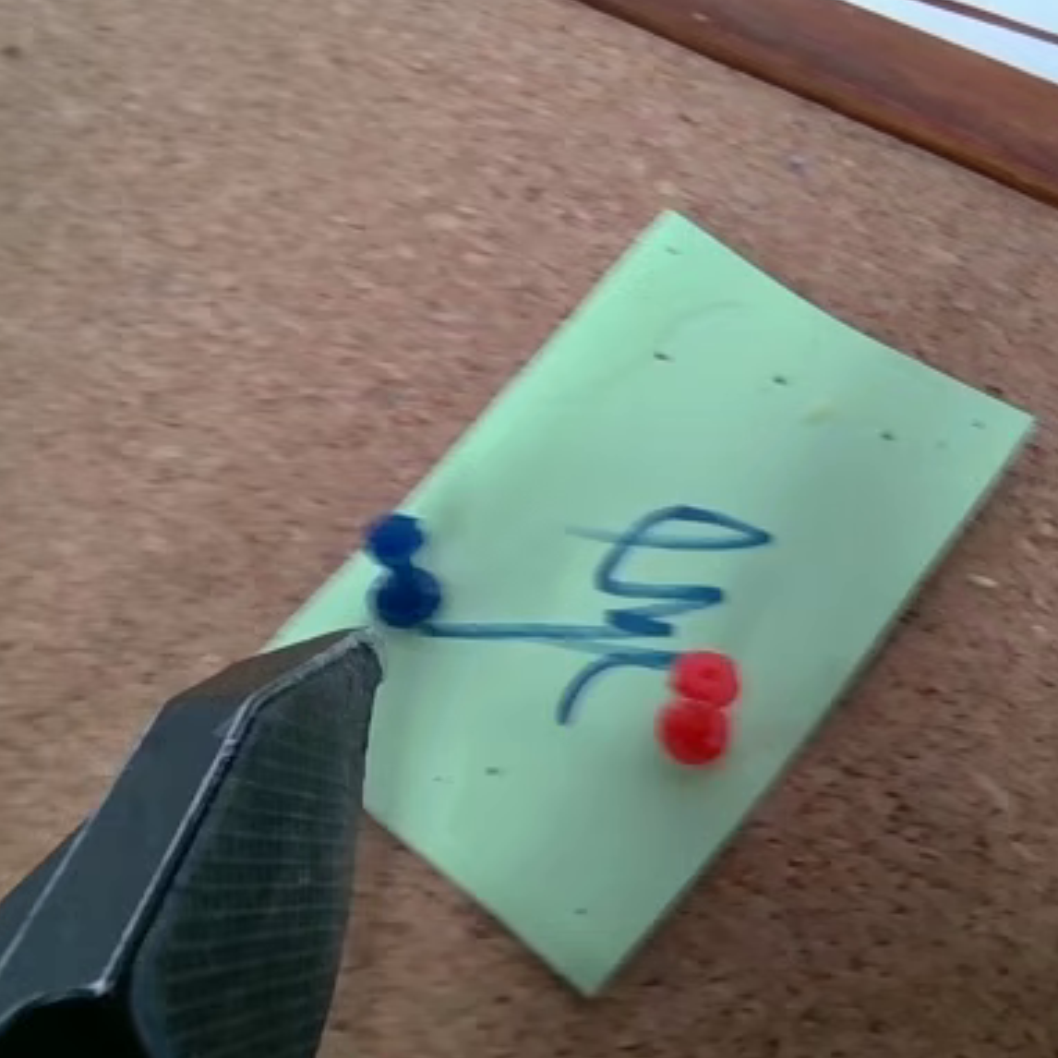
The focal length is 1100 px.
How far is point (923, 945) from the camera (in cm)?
10.0
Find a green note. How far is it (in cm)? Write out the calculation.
Pixel: (668, 571)
Endpoints: (408, 850), (849, 330)
Size in pixels = √((849 - 408)² + (850 - 330)²) = 682 px
True size ≈ 7.9 cm
Distance = focal length · true size / size in pixels = 1100 · 7.9 / 682 = 12.7 cm
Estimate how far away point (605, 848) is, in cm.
10.6
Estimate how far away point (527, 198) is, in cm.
14.8
